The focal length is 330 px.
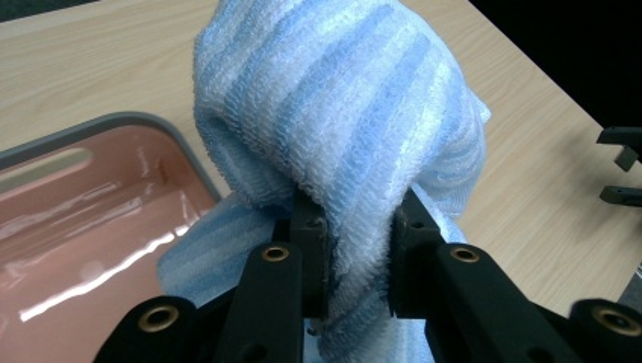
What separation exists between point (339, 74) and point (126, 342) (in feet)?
0.25

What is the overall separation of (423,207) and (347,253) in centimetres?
2.3

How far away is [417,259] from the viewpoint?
78mm

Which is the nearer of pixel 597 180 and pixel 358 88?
pixel 358 88

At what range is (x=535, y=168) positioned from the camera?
1.361 feet

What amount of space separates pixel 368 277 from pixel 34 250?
291 millimetres

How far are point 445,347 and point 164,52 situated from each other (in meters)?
0.39

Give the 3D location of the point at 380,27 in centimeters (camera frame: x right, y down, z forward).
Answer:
(1.8, -4.6, 9.8)

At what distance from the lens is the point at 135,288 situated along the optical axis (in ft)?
0.85

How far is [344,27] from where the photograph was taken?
0.10 m

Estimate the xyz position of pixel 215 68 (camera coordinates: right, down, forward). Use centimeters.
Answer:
(-3.1, -3.3, 9.7)

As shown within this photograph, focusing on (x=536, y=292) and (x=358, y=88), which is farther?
(x=536, y=292)

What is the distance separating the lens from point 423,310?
81 mm

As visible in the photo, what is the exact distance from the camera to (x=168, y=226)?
0.934 ft

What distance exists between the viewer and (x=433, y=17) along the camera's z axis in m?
0.51

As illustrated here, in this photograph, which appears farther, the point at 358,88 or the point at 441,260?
the point at 358,88

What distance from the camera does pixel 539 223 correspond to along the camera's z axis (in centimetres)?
37.9

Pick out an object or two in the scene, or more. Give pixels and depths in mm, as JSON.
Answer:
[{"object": "cloth", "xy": [341, 114], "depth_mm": 87}, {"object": "pink tray", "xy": [91, 220], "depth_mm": 271}]
